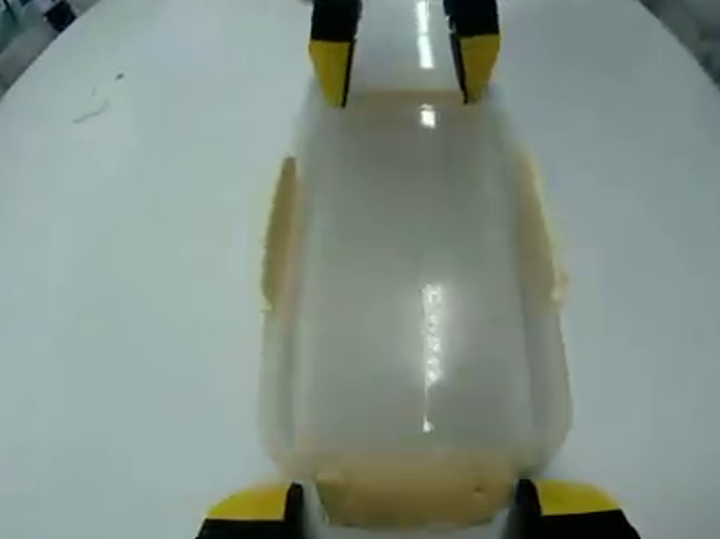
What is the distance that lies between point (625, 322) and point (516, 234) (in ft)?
0.202

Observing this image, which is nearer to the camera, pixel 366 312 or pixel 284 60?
pixel 366 312

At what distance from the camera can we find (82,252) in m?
0.197

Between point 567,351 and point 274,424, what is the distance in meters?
0.116

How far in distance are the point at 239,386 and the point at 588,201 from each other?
18.1 cm

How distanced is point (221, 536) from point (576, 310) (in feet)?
0.487

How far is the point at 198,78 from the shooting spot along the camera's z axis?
0.877 ft

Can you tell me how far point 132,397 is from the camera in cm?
14.8

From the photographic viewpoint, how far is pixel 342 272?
152 mm

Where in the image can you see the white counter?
[73,288]

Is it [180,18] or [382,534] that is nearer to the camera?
[382,534]

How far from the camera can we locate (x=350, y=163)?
18.0 cm

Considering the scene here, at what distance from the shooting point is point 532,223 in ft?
0.501

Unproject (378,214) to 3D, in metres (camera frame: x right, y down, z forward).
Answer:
(0.008, -0.024, 0.163)

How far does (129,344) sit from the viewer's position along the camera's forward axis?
161mm

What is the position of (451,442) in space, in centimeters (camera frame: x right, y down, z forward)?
(2.9, 5.7, 11.5)

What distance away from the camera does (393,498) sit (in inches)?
4.04

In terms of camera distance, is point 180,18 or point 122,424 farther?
point 180,18
